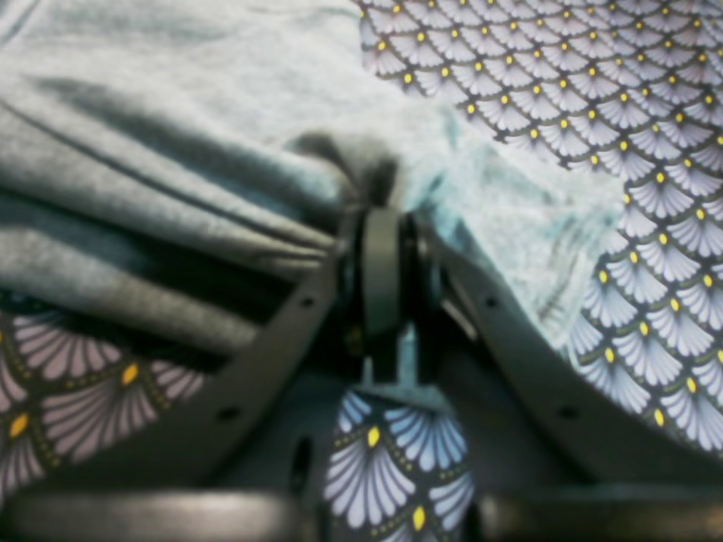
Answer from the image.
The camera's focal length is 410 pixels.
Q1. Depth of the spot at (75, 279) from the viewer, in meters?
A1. 0.130 m or so.

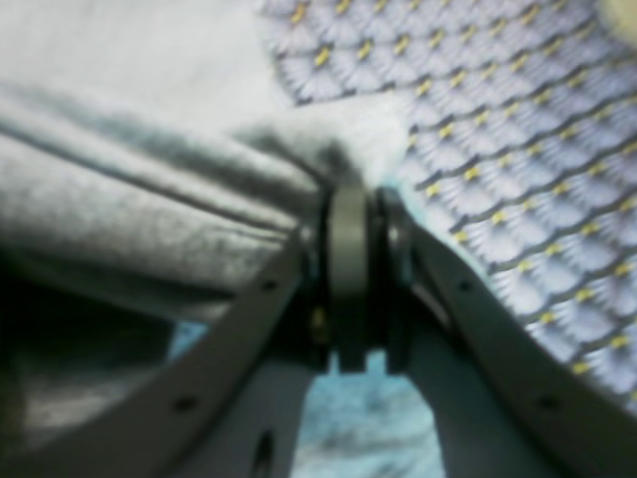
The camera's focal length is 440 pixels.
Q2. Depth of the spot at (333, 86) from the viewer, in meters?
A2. 0.210 m or so.

